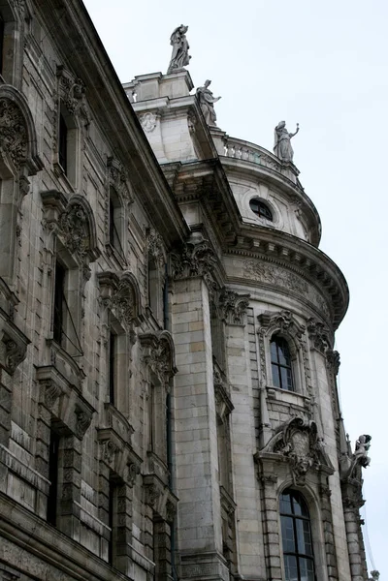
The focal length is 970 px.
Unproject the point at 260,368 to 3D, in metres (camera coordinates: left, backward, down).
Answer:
(-2.35, -34.16, 2.76)

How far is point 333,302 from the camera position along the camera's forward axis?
134 ft

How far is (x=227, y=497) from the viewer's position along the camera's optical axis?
2941 centimetres

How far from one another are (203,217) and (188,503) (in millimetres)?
10148

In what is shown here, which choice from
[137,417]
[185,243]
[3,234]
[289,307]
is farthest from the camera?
[289,307]

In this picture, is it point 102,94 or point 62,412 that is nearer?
point 62,412

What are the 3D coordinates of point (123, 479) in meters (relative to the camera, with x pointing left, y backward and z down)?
(1.53, -21.08, 4.13)

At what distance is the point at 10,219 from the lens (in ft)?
55.2

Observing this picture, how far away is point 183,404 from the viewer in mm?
27531

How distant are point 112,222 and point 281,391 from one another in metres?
12.0

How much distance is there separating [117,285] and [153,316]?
4.25 m

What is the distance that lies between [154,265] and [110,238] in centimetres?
434

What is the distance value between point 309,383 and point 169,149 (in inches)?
400

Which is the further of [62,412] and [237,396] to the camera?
[237,396]

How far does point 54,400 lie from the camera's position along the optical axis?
1770 cm

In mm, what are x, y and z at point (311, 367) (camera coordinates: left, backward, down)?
(-4428, -36344, 2897)

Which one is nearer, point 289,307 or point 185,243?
point 185,243

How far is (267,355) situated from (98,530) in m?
16.5

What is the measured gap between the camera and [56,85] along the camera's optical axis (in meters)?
21.4

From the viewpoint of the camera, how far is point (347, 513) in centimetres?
3709

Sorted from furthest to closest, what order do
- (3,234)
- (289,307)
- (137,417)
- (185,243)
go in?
(289,307), (185,243), (137,417), (3,234)

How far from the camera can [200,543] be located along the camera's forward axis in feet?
82.9

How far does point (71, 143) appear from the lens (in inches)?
872
